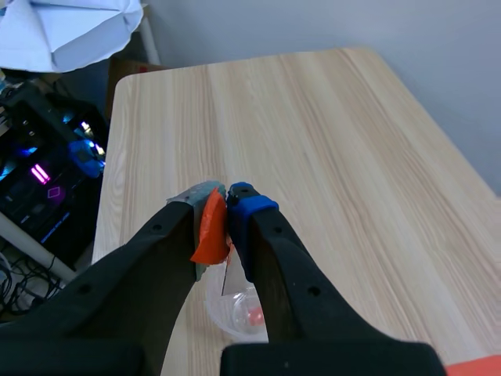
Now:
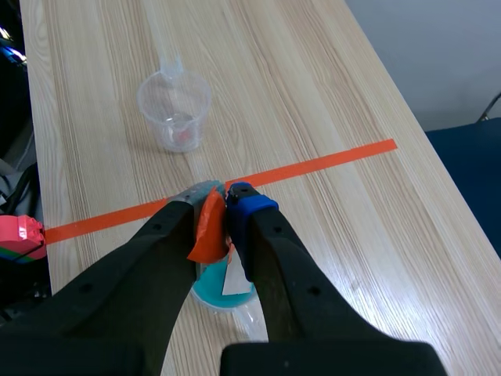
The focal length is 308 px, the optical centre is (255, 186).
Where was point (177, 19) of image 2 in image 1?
[255, 163]
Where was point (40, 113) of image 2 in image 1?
hidden
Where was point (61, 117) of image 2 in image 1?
hidden
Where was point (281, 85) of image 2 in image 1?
[379, 248]
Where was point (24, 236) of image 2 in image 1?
out of view
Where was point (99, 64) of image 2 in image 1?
hidden
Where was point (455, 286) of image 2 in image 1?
out of view
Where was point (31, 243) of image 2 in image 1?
out of view
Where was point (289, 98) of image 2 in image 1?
[390, 267]
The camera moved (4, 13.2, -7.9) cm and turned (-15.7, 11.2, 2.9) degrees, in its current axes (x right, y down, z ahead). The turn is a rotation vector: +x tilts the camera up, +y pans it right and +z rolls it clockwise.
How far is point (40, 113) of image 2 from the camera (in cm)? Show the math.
Same point in image 1: hidden, so can't triangulate
Estimated depth: about 45.5 cm
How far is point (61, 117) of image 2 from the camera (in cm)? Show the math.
Same point in image 1: hidden, so can't triangulate
Estimated depth: about 45.6 cm
